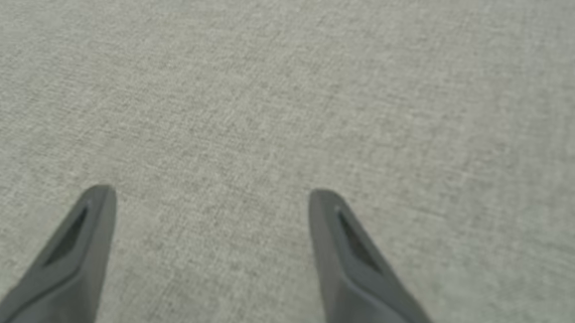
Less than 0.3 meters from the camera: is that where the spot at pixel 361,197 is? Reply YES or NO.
YES

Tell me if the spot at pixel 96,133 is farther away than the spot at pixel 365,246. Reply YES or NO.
YES

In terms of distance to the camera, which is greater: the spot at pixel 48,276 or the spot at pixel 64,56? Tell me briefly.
The spot at pixel 64,56 is further away.

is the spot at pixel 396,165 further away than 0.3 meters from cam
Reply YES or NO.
NO

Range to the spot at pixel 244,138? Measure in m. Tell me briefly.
Approximately 0.152 meters.

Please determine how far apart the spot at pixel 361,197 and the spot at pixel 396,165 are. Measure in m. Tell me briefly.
Looks like 0.015 meters.

